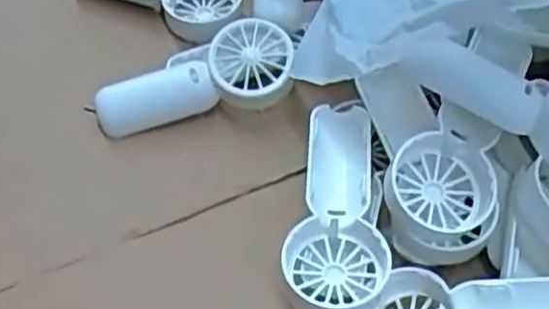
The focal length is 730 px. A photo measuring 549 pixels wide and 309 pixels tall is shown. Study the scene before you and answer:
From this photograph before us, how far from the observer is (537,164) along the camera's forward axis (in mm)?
318

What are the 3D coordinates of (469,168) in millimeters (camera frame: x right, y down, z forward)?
(90, 7, 337)

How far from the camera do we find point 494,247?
343 mm

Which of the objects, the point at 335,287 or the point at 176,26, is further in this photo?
the point at 176,26

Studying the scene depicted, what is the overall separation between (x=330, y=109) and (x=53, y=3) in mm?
211

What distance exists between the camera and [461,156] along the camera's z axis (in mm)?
338

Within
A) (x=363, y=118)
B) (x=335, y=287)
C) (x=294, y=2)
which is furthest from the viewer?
(x=294, y=2)

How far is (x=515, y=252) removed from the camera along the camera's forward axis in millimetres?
323

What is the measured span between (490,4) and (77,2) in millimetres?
277

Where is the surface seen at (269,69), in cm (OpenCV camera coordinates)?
(-0.3, -4.6, 39.5)

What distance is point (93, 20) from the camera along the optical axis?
0.46m

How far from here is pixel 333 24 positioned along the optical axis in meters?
0.38

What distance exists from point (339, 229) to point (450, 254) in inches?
2.03

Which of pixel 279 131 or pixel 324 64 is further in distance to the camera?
pixel 279 131

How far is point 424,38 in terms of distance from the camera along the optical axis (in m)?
0.30

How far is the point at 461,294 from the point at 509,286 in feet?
0.06

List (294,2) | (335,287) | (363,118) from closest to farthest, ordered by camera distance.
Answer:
(335,287) < (363,118) < (294,2)

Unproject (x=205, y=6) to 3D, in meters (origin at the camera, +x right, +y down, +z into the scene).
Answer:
(-0.043, -0.092, 0.459)

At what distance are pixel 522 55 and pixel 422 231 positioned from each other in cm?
10.5

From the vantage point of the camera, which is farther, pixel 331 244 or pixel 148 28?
pixel 148 28

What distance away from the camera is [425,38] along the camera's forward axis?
303 mm

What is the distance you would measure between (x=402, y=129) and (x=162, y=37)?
0.517 feet

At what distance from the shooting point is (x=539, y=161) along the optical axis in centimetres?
31.8
